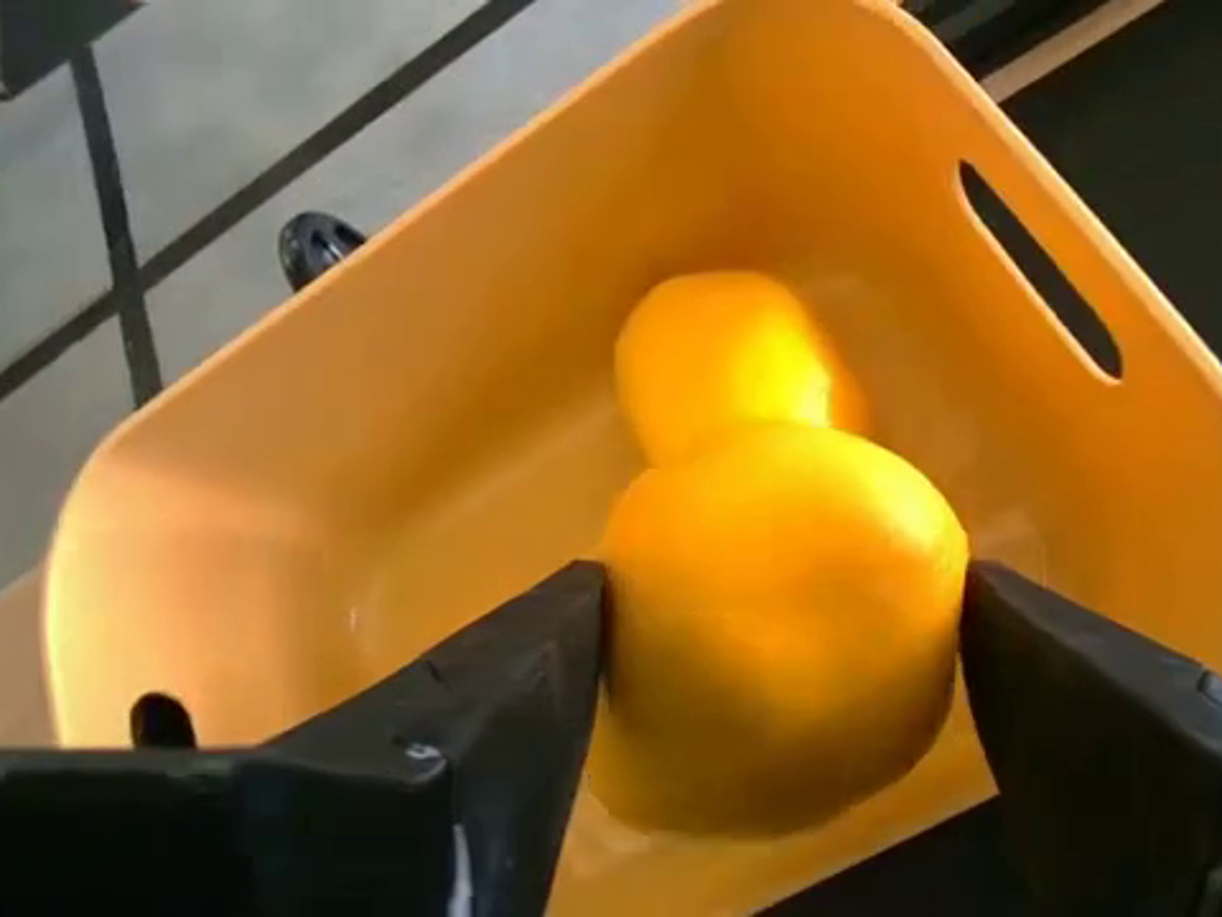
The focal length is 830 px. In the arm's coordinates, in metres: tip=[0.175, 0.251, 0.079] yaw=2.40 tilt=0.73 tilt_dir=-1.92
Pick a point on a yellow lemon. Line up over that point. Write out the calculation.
Yellow lemon: pixel (772, 625)
Where the gripper would land: (773, 610)
Offset right in the image ≈ 0.004 m
Offset up in the image ≈ -0.004 m
Image right, in the arm's axes = (cos(yaw), sin(yaw)) = (cos(2.40), sin(2.40)) = (-0.737, 0.675)
Image up, in the arm's axes = (-sin(yaw), cos(yaw)) = (-0.675, -0.737)
Move = offset right × image right + offset up × image up = 0.004 × (-0.737, 0.675) + (-0.004) × (-0.675, -0.737) = (0.000, 0.006) m
Target = tip + move = (0.175, 0.251) + (0.000, 0.006) = (0.175, 0.257) m
Length of the move = √(0.000² + 0.006²) = 0.006 m
Lined up already (within 0.02 m)? 0.006 < 0.02, so yes
